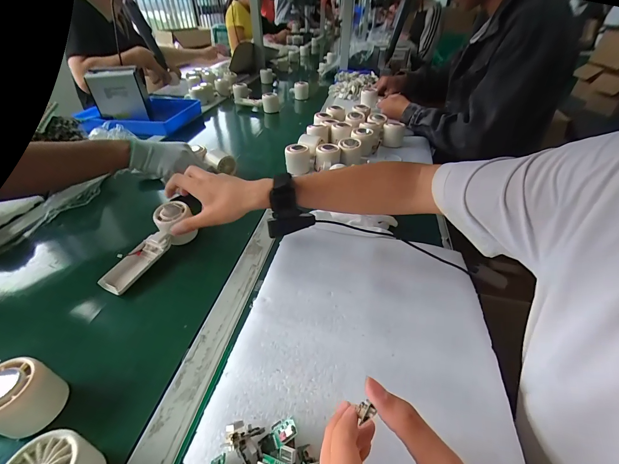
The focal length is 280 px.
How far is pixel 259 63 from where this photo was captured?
1.52m

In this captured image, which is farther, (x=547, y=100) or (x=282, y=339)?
(x=547, y=100)

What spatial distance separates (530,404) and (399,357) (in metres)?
0.13

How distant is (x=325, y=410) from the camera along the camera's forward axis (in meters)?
0.26

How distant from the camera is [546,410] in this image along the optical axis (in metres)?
0.25

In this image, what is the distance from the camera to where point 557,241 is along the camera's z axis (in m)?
0.25

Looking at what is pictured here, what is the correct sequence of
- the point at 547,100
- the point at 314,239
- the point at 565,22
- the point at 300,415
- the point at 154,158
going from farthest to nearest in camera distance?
the point at 547,100 → the point at 565,22 → the point at 154,158 → the point at 314,239 → the point at 300,415

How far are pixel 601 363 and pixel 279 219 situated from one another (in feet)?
1.14

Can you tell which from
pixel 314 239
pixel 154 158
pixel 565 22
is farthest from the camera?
pixel 565 22

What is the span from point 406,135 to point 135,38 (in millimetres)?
1252

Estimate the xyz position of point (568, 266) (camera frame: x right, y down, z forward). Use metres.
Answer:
(0.219, 0.029, 0.240)

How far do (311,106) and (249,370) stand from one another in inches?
43.89

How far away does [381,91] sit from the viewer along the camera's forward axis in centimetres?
115.3

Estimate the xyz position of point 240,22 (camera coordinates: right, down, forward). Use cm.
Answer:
(-54.2, -164.6, 222.6)

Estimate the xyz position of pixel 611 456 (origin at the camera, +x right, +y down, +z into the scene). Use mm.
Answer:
(209, 155, 196)

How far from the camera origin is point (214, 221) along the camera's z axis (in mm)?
402

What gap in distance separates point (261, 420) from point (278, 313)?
112 millimetres

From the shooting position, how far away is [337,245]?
446 millimetres

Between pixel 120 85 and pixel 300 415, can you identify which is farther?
pixel 120 85

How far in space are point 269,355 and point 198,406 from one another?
88 mm

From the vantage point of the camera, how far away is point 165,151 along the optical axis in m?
0.52

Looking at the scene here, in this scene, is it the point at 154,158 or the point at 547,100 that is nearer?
the point at 154,158

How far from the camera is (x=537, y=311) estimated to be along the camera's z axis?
27.9 centimetres
